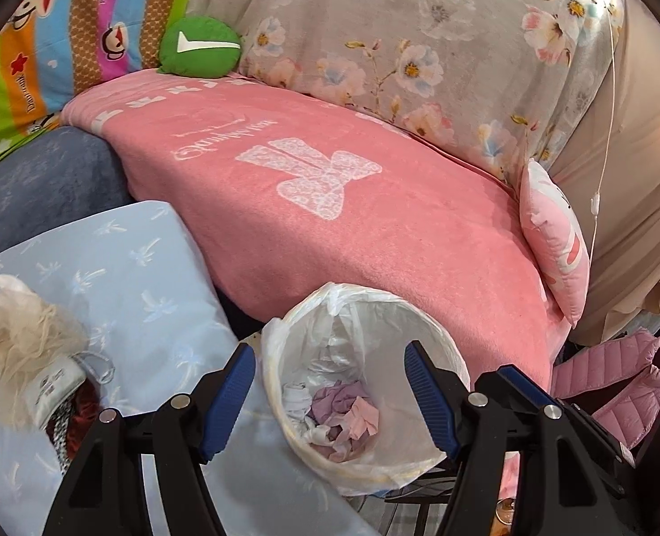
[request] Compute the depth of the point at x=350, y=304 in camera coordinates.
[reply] 14.0 inches
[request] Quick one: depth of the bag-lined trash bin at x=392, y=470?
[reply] 8.3 inches
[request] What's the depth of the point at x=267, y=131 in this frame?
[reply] 21.5 inches
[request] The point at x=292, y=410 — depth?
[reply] 15.9 inches
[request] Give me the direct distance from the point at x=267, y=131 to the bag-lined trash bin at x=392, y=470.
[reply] 24.9 inches
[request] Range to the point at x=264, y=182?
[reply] 15.6 inches
